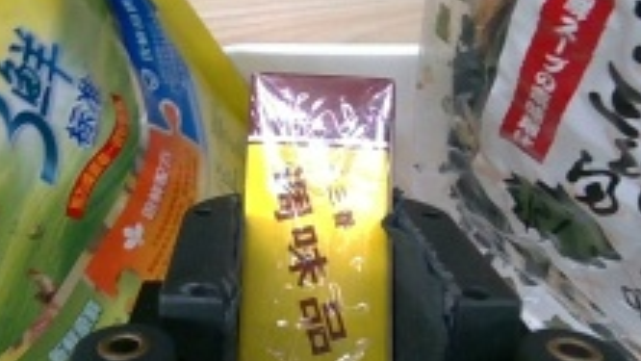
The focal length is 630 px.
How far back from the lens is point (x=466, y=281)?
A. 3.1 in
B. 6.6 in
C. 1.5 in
A
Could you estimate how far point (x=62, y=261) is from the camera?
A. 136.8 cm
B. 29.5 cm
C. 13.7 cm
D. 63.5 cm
C
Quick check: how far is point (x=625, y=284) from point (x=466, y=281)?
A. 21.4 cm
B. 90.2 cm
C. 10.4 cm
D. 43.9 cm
C
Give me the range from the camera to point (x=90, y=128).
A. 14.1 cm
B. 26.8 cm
A
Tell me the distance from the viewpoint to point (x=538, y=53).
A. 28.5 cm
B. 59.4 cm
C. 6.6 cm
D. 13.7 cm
D
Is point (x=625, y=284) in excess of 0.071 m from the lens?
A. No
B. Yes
B
